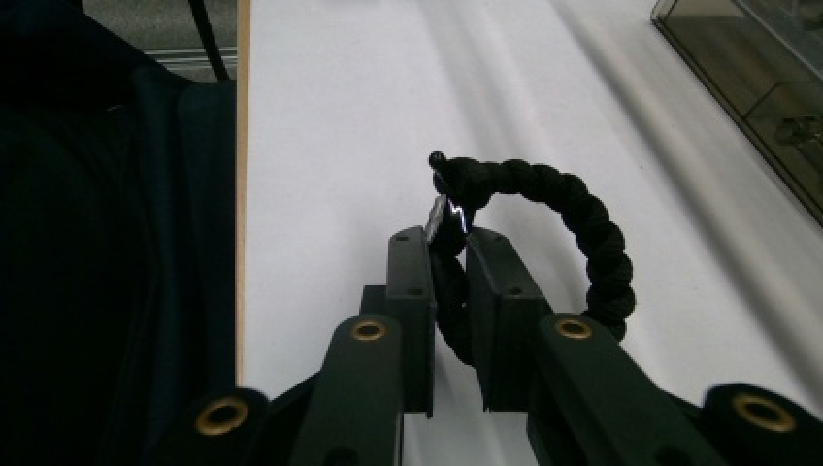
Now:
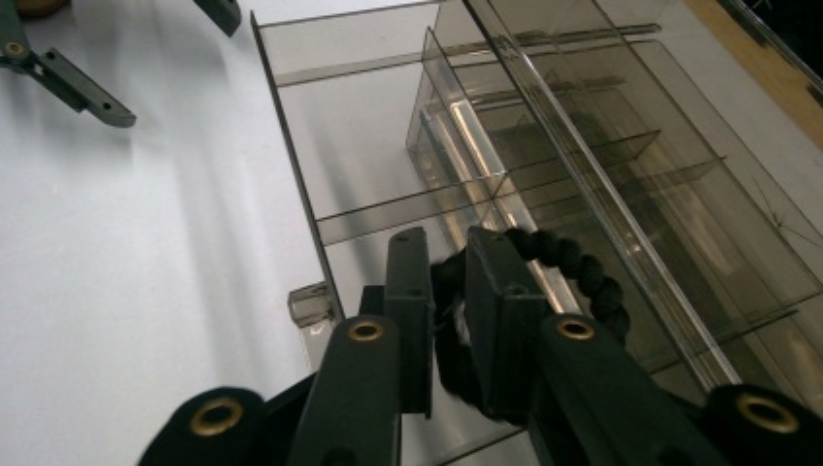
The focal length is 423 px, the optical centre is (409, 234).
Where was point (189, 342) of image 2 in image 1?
[452, 137]
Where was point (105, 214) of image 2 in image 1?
[360, 30]
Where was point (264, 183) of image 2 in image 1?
[508, 28]
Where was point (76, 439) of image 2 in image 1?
[350, 196]
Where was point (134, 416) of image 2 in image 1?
[405, 188]
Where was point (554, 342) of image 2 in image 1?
on the gripper
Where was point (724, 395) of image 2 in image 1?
on the gripper
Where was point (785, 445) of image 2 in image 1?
on the gripper
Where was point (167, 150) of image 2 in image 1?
out of view
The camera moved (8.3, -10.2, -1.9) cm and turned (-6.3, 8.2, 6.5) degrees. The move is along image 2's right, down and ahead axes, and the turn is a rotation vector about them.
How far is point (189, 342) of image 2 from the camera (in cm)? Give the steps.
In image 1: (452, 137)
Lens distortion: small
With the camera's turn undone = (452, 137) rotated by (6.3, -8.2, -6.5) degrees = (377, 86)
Parallax in y = 86 - 342 = -256 px
Pixels from centre = 86 - 234 = -148 px
Depth = (focal length * move down - pixels from centre * move ahead) / parallax = (423 * (-10.2) - (-148) * (-1.9)) / (-256) = (-4314.6 - 281.2) / (-256) = -4595.8 / (-256) = 18.0 cm
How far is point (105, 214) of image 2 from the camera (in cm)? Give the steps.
In image 1: (360, 30)
Lens distortion: small
With the camera's turn undone = (360, 30) rotated by (6.3, -8.2, -6.5) degrees = (264, -27)
Parallax in y = -27 - 214 = -241 px
Pixels from centre = -27 - 234 = -261 px
Depth = (focal length * move down - pixels from centre * move ahead) / parallax = (423 * (-10.2) - (-261) * (-1.9)) / (-241) = (-4314.6 - 495.9) / (-241) = -4810.5 / (-241) = 20.0 cm
